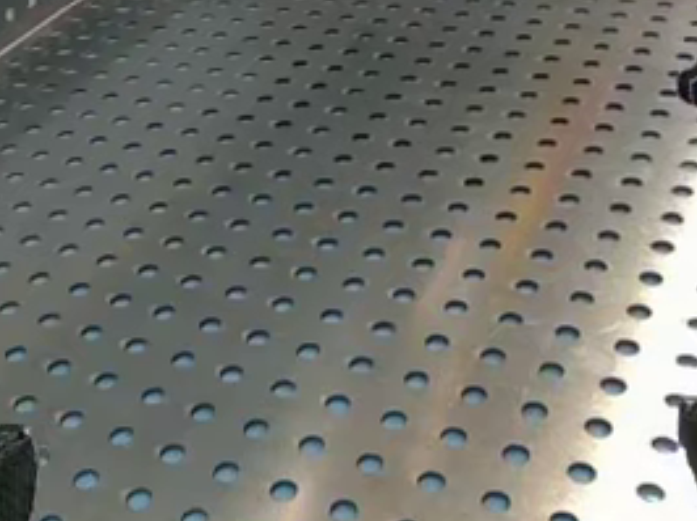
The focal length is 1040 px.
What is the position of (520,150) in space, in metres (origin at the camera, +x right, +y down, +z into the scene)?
(0.062, -0.040, 0.390)

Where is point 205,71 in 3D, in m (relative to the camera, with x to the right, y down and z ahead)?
(-0.062, -0.082, 0.449)

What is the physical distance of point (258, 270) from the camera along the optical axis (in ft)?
1.09

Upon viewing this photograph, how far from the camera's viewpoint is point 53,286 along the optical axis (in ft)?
1.10

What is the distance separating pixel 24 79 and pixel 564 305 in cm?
26.8

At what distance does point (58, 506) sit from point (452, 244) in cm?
15.3

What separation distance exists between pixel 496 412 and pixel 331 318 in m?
0.06

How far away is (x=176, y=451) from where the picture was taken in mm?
274

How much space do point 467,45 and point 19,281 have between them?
0.23 metres

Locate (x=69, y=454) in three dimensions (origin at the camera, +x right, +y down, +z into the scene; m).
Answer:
(-0.076, 0.053, 0.274)

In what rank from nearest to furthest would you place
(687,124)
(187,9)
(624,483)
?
(624,483) → (687,124) → (187,9)

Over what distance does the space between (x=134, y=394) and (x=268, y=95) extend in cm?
17.7

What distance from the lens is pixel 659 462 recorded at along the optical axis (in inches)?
10.41

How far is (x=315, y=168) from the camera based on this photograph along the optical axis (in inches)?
15.06

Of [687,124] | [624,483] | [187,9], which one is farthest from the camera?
[187,9]

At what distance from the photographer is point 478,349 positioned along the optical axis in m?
0.30

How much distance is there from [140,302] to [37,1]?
24.1cm

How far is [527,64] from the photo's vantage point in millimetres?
444

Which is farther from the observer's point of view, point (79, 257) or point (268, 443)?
point (79, 257)

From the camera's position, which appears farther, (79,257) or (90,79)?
(90,79)

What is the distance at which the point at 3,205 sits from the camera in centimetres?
37.8

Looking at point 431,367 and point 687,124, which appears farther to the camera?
point 687,124

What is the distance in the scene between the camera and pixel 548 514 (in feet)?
0.82
